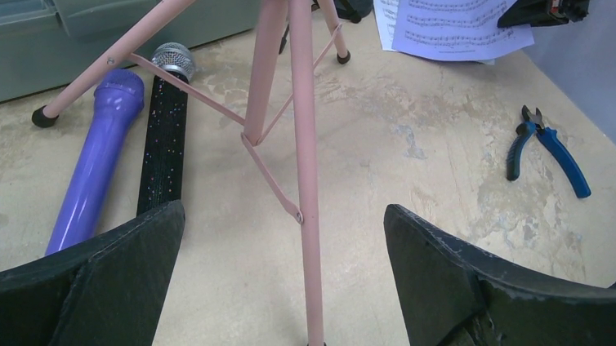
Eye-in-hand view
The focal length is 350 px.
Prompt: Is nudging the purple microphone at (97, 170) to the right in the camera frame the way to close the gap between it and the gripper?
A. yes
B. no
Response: A

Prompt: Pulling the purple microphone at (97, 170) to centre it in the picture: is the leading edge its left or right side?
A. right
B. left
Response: A

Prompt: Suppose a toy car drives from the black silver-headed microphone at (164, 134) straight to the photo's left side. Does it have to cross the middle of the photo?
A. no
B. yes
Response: A

